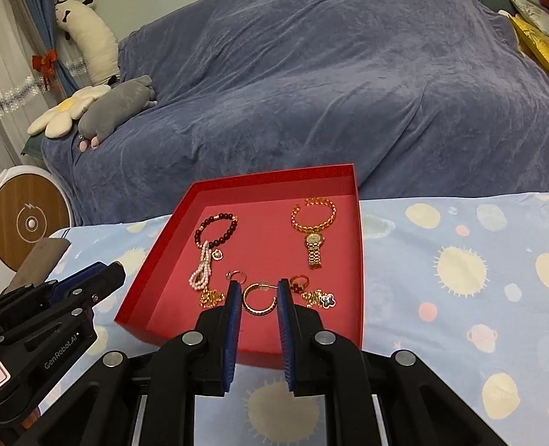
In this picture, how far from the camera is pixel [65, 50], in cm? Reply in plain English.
Pixel [65, 50] sits about 112.4 cm away.

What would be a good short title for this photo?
Jewelry in a red tray

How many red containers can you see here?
There is one red container.

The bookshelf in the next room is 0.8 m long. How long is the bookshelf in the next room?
The bookshelf in the next room is 0.8 m long.

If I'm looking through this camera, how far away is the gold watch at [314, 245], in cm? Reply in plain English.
Roughly 29.2 cm.

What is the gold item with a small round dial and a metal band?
A wristwatch

